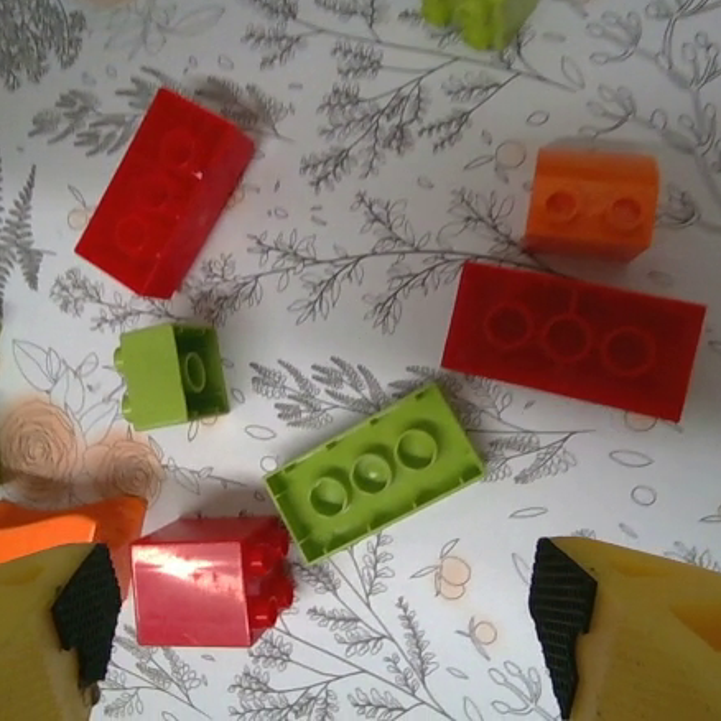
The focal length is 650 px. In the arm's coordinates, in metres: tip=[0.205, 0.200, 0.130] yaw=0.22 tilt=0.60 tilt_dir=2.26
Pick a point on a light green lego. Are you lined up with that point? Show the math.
Light green lego: at (409, 456)
Where the gripper would land, going straight down: (427, 471)
Error right in the image ≈ -0.005 m
Error up in the image ≈ 0.003 m
Image right, in the arm's axes = (cos(yaw), sin(yaw)) = (cos(0.22), sin(0.22)) = (0.976, 0.218)
Image up, in the arm's axes = (-sin(yaw), cos(yaw)) = (-0.218, 0.976)
Move = error right × image right + error up × image up = -0.005 × (0.976, 0.218) + 0.003 × (-0.218, 0.976) = (-0.006, 0.002) m
New position = tip + move = (0.205, 0.200) + (-0.006, 0.002) = (0.199, 0.202) m
Length of the move = √((-0.006)² + 0.002²) = 0.006 m
Lined up (within 0.02 m)? 0.006 < 0.02, so yes
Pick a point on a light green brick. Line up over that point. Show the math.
Light green brick: at (168, 362)
Where the gripper would land, going straight down: (427, 471)
Error right in the image ≈ -0.074 m
Error up in the image ≈ 0.034 m
Image right, in the arm's axes = (cos(yaw), sin(yaw)) = (cos(0.22), sin(0.22)) = (0.976, 0.218)
Image up, in the arm's axes = (-sin(yaw), cos(yaw)) = (-0.218, 0.976)
Move = error right × image right + error up × image up = -0.074 × (0.976, 0.218) + 0.034 × (-0.218, 0.976) = (-0.080, 0.017) m
New position = tip + move = (0.205, 0.200) + (-0.080, 0.017) = (0.125, 0.217) m
Length of the move = √((-0.080)² + 0.017²) = 0.082 m
Lined up already (within 0.02 m)? 0.082 ≥ 0.02, so no
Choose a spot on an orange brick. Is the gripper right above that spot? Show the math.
Orange brick: at (593, 206)
Where the gripper would land, going straight down: (427, 471)
Error right in the image ≈ 0.049 m
Error up in the image ≈ 0.072 m
Image right, in the arm's axes = (cos(yaw), sin(yaw)) = (cos(0.22), sin(0.22)) = (0.976, 0.218)
Image up, in the arm's axes = (-sin(yaw), cos(yaw)) = (-0.218, 0.976)
Move = error right × image right + error up × image up = 0.049 × (0.976, 0.218) + 0.072 × (-0.218, 0.976) = (0.032, 0.081) m
New position = tip + move = (0.205, 0.200) + (0.032, 0.081) = (0.237, 0.281) m
Length of the move = √(0.032² + 0.081²) = 0.087 m
Lined up (within 0.02 m)? 0.087 ≥ 0.02, so no
